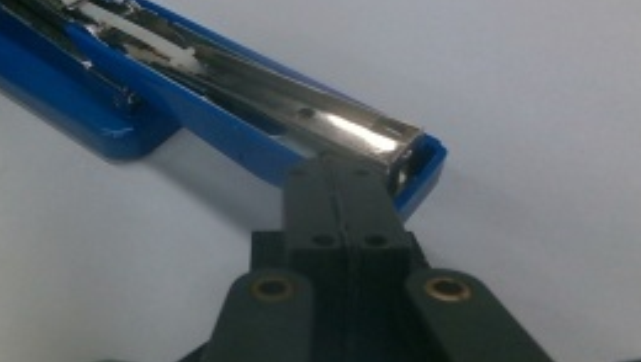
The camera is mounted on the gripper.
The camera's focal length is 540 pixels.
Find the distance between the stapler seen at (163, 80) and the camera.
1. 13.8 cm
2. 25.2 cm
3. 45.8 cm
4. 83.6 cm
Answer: 1
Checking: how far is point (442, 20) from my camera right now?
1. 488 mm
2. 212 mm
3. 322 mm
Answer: 2
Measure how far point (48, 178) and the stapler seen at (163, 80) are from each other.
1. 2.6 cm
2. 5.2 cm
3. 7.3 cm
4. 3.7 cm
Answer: 2
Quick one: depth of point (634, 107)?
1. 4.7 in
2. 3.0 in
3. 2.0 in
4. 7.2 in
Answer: 4
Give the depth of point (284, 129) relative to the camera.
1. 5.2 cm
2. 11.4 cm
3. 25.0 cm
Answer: 2
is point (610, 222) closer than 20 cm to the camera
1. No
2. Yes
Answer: 2
